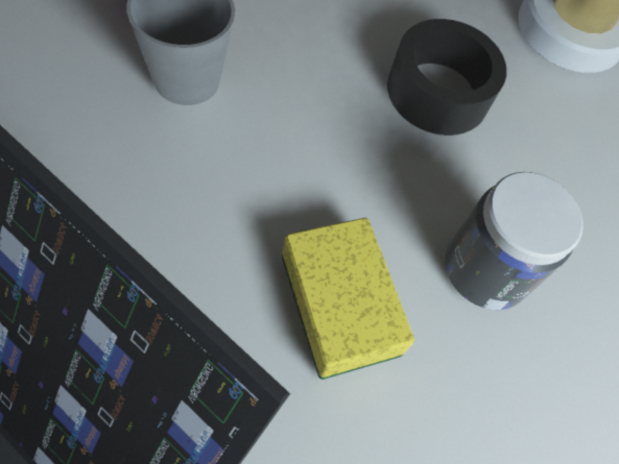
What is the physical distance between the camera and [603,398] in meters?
0.496

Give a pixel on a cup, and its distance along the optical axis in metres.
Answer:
[183, 22], 0.570 metres

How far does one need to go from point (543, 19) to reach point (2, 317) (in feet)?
1.850

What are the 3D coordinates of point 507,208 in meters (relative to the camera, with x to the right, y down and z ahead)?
(0.142, -0.017, 0.445)

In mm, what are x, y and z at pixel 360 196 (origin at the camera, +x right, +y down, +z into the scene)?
(45, -31, 556)

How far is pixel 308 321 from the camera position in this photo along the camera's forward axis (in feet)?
1.542

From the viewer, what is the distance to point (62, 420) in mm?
379

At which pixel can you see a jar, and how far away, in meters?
(513, 240), 0.433 meters

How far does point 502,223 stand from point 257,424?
0.237 m

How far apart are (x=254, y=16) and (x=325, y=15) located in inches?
2.90

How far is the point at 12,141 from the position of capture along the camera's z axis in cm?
32.1

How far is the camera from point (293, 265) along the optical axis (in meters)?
0.479

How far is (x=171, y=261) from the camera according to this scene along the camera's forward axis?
1.666 ft

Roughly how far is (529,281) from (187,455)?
27.1 cm

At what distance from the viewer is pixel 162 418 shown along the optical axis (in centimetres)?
32.5

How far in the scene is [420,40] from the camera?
1.942 ft

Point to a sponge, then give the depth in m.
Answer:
(346, 297), 0.470 m
